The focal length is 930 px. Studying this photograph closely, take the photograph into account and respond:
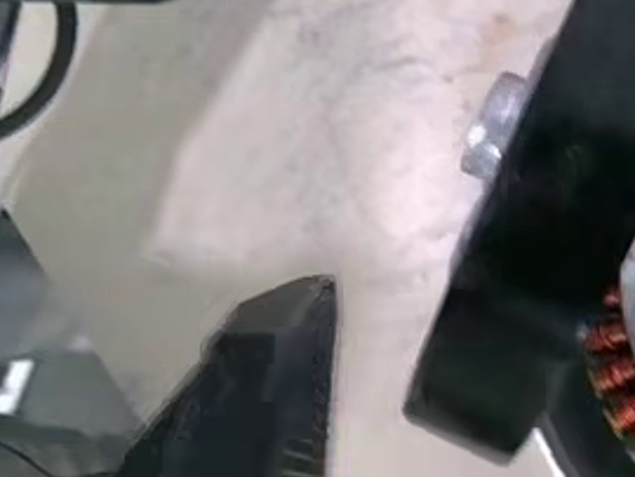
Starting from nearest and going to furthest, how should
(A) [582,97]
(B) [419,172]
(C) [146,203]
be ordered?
(A) [582,97] → (B) [419,172] → (C) [146,203]

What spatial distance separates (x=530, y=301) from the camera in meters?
0.089

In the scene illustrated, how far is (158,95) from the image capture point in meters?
0.274

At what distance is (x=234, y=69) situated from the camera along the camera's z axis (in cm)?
25.0

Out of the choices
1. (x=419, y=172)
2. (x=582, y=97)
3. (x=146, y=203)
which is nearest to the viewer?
(x=582, y=97)

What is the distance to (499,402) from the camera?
0.093 m

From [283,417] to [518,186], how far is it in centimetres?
3.2

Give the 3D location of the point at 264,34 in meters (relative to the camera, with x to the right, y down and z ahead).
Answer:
(-0.013, -0.053, 0.242)

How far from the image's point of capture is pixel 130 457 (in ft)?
0.228

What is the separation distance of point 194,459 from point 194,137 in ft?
0.658

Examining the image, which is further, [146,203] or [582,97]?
[146,203]

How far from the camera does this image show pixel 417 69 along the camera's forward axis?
0.207 metres

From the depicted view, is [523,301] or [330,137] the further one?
[330,137]

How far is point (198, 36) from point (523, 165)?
0.189 m

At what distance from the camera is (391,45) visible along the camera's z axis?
8.37 inches

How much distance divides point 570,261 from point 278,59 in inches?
6.39

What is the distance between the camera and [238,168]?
0.248 metres

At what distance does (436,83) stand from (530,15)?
27 millimetres

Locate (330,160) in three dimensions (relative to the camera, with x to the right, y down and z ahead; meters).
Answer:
(0.004, -0.019, 0.225)

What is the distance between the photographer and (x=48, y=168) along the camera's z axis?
0.318 m

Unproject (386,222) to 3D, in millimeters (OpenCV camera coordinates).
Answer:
(16, -4, 213)

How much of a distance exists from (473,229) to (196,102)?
0.183m
